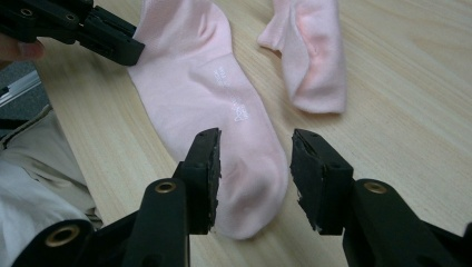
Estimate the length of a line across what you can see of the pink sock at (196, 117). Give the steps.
Physical size ≈ 7.4 cm
Endpoints: (159, 134), (256, 92)
Size in the image = √((256 − 159)² + (134 − 92)²) = 106 px
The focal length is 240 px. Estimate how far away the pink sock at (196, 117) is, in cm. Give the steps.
Distance from the camera = focal length × physical size / size in the image = 240 × 7.4 / 106 = 16.8 cm
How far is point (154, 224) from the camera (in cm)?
5.6
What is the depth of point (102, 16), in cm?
17.7
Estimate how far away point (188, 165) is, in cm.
7.4
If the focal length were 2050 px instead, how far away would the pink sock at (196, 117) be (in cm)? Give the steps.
Distance from the camera = focal length × physical size / size in the image = 2050 × 7.4 / 106 = 143.1 cm
